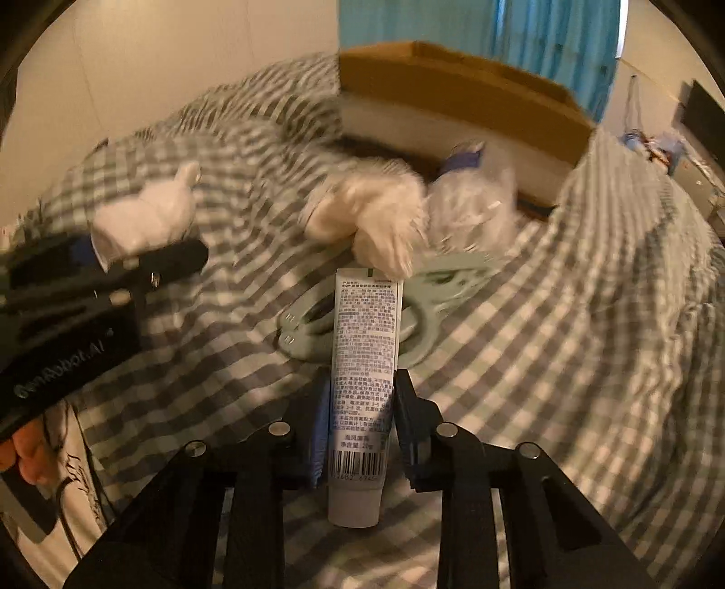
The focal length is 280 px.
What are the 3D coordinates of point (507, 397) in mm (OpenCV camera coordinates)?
(71, 46, 119)

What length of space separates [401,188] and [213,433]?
151 mm

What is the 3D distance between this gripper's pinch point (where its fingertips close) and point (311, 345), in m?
0.031

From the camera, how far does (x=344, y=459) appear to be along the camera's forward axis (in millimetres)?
95

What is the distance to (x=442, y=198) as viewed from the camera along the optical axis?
0.153m

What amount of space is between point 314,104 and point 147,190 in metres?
0.247

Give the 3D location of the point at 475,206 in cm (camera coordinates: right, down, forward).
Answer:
(6.5, -5.5, 14.4)

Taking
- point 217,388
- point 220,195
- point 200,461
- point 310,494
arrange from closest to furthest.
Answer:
point 200,461
point 310,494
point 217,388
point 220,195

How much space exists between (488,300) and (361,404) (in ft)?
0.303

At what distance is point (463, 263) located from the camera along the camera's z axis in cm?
14.6

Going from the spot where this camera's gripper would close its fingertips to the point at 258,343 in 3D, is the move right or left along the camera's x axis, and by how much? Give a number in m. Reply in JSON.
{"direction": "left", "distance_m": 0.055}

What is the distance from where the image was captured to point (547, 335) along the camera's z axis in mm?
136

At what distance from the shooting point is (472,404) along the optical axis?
4.62 inches

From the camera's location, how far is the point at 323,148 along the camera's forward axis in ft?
0.801

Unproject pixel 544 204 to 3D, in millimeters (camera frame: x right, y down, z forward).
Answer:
(154, -84, 188)

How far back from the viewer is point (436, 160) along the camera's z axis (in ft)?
0.686

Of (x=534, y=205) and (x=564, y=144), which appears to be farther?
(x=534, y=205)

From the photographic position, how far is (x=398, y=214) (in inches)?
4.62

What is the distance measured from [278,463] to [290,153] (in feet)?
0.891

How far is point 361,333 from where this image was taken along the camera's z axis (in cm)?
10.9

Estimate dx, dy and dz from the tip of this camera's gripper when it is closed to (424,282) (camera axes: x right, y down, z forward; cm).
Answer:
(3.2, -4.8, 1.6)

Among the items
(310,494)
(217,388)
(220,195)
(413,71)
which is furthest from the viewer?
(220,195)

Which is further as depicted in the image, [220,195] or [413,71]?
[220,195]

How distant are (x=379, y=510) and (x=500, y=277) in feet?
0.469

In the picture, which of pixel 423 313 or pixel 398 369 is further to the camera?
pixel 423 313

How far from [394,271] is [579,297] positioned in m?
0.152

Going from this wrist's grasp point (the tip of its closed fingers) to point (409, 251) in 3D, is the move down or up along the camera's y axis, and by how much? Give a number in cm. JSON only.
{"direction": "up", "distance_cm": 5.8}
